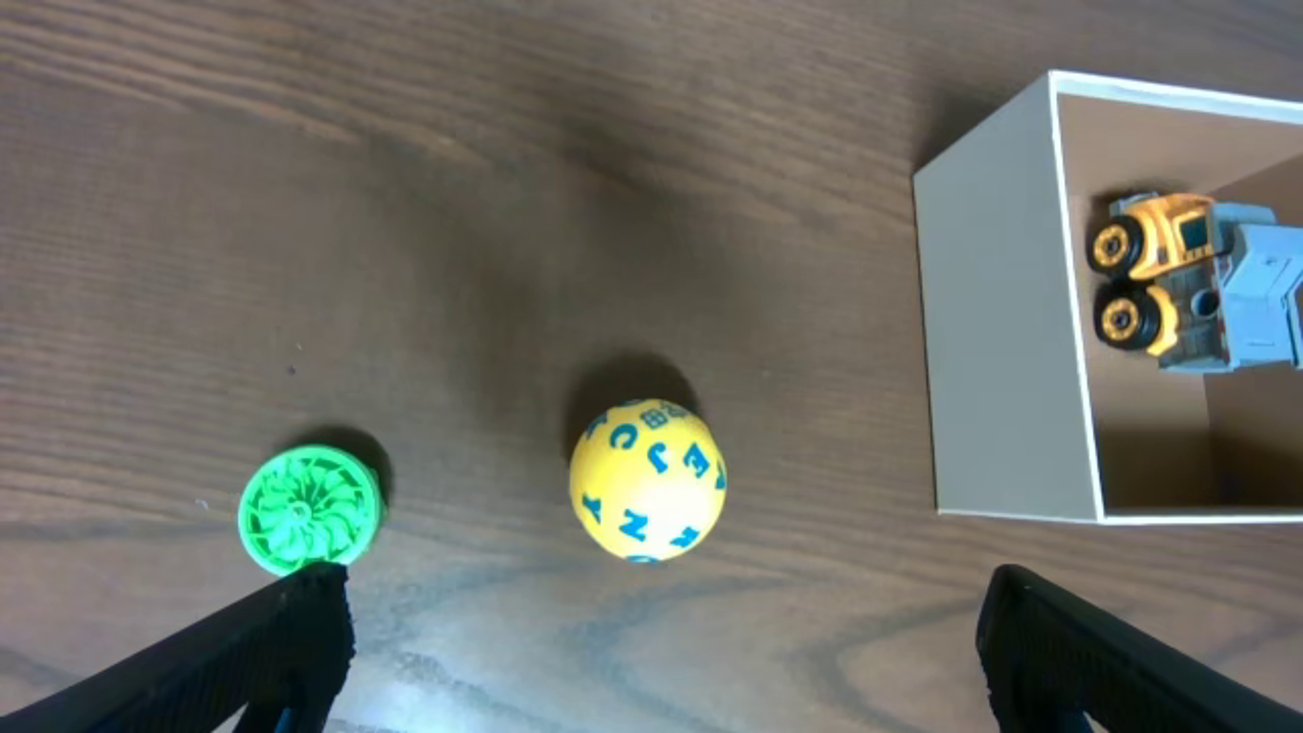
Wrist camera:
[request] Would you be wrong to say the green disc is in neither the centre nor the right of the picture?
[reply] no
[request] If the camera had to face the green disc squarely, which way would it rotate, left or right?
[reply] left
